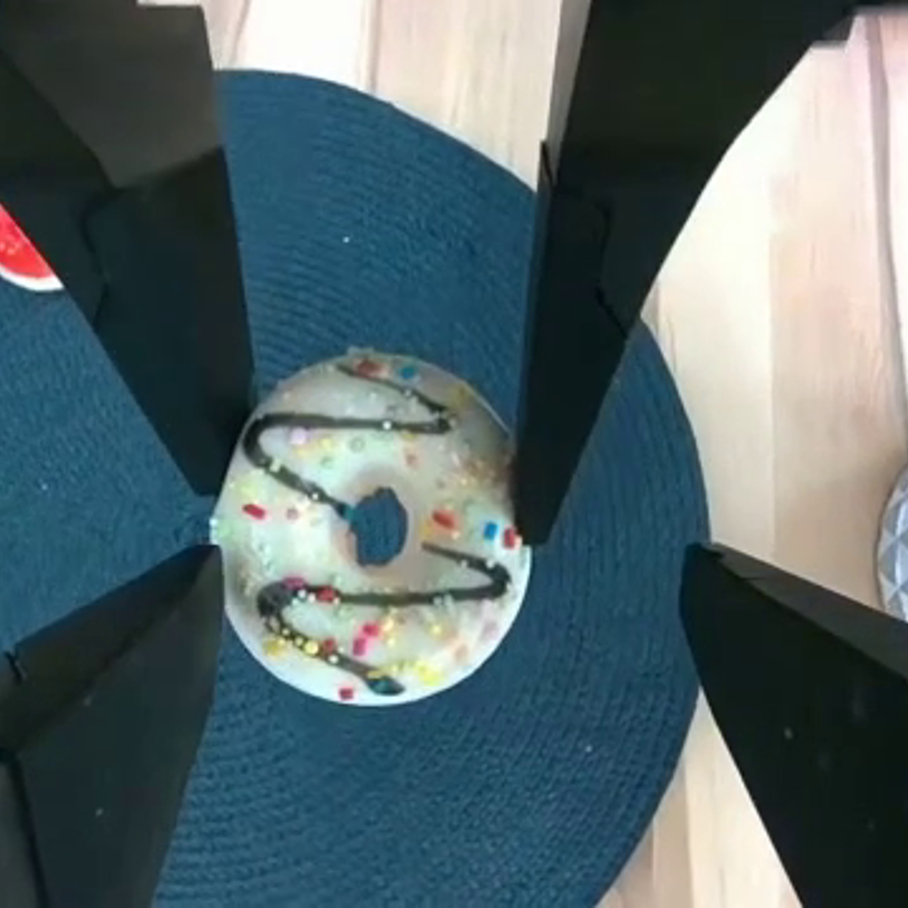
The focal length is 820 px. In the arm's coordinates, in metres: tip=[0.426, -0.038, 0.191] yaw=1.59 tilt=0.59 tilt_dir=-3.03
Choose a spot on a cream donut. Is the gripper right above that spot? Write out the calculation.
Cream donut: pixel (374, 634)
Where the gripper would land: (472, 590)
Gap right in the image ≈ -0.013 m
Gap up in the image ≈ -0.006 m
Image right, in the arm's axes = (cos(yaw), sin(yaw)) = (cos(1.59), sin(1.59)) = (-0.019, 1.000)
Image up, in the arm's axes = (-sin(yaw), cos(yaw)) = (-1.000, -0.019)
Move = gap right · image right + gap up · image up = -0.013 · (-0.019, 1.000) + (-0.006) · (-1.000, -0.019) = (0.006, -0.013) m
Goal = tip + move = (0.426, -0.038) + (0.006, -0.013) = (0.432, -0.051) m
Distance to move = √(0.006² + (-0.013)²) = 0.014 m
Lined up (within 0.02 m)? 0.014 < 0.02, so yes
